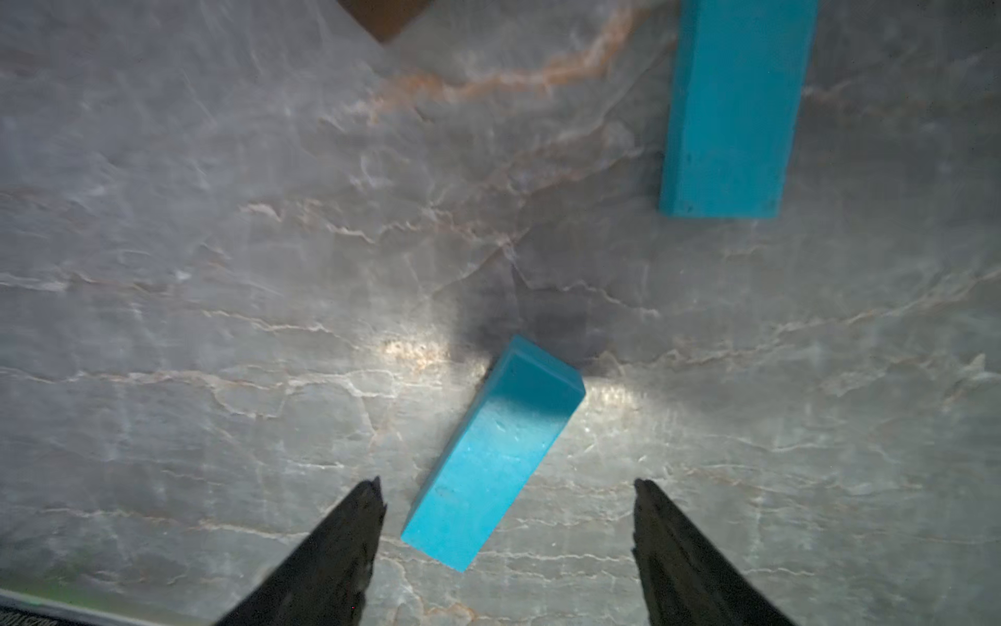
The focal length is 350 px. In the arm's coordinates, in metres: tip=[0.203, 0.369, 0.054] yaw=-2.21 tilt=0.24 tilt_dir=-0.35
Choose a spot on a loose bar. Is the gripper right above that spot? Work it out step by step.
Loose bar: pixel (490, 434)
Spot straight below the gripper: (508, 445)
Error right in the image ≈ -0.007 m
Error up in the image ≈ 0.004 m
Image right, in the arm's axes = (cos(yaw), sin(yaw)) = (cos(-2.21), sin(-2.21)) = (-0.597, -0.803)
Image up, in the arm's axes = (-sin(yaw), cos(yaw)) = (0.803, -0.597)
Move = error right * image right + error up * image up = -0.007 * (-0.597, -0.803) + 0.004 * (0.803, -0.597) = (0.007, 0.003) m
Goal = tip + move = (0.203, 0.369) + (0.007, 0.003) = (0.210, 0.372) m
Length of the move = sqrt(0.007^2 + 0.003^2) = 0.008 m
Lined up (within 0.02 m)? 0.008 < 0.02, so yes
